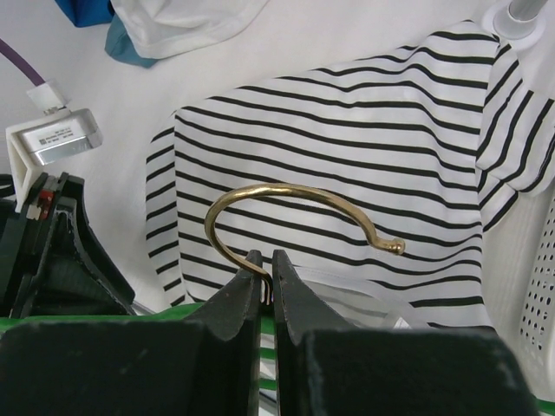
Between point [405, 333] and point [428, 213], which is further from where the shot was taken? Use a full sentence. Of point [428, 213] and point [405, 333], the more remote from the camera is point [428, 213].
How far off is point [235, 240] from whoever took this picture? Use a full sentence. The camera is separated from point [235, 240] by 35.0 centimeters.
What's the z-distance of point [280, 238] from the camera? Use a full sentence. Relative to the camera, point [280, 238] sits at a depth of 34.4 centimeters.
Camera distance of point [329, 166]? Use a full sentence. The range from the camera to point [329, 166] is 34.6 centimeters.
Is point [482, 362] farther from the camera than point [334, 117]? No
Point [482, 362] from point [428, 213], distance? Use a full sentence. The Euclidean distance from point [482, 362] to point [428, 213] measures 32.2 centimeters.
